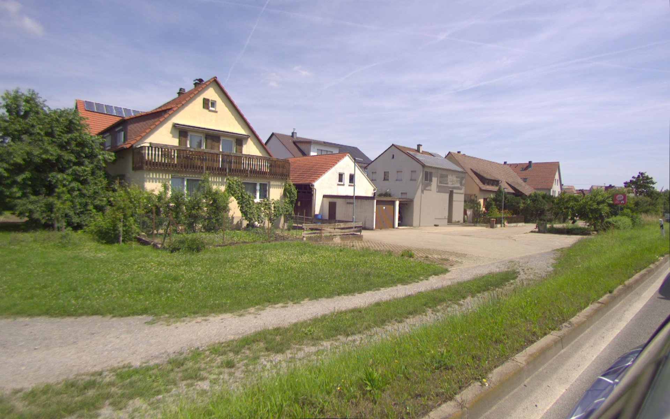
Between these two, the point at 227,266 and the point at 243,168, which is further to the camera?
the point at 243,168

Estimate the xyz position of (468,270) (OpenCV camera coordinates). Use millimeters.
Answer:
(4159, 1879, 10462)

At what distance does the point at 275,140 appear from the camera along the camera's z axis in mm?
47194

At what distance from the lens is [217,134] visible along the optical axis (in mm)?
22383

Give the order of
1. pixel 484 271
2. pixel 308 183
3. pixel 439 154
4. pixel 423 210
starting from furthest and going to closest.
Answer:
pixel 439 154, pixel 423 210, pixel 308 183, pixel 484 271

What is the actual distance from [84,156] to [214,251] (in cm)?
1303

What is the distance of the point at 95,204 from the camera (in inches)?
686

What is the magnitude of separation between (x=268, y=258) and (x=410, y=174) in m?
35.0

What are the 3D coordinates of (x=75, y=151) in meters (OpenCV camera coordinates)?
(-13.31, -2.73, 18.09)

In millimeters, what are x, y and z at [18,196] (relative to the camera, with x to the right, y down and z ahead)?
(-14669, -404, 16295)

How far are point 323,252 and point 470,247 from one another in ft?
26.3

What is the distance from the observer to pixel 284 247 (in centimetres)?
1299

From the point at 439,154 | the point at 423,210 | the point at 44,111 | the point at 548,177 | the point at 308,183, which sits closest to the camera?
the point at 44,111

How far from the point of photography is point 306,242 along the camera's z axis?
15.0 metres

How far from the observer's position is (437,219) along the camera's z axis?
39.9 m

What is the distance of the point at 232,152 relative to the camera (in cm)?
2328

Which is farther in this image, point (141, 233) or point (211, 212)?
point (211, 212)

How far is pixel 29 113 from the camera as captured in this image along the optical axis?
1747 cm

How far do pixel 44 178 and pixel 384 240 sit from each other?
17.5 meters

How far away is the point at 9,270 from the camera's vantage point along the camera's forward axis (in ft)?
26.8

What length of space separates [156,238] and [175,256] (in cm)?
575

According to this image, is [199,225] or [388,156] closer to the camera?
[199,225]

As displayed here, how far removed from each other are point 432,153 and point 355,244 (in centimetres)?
3731
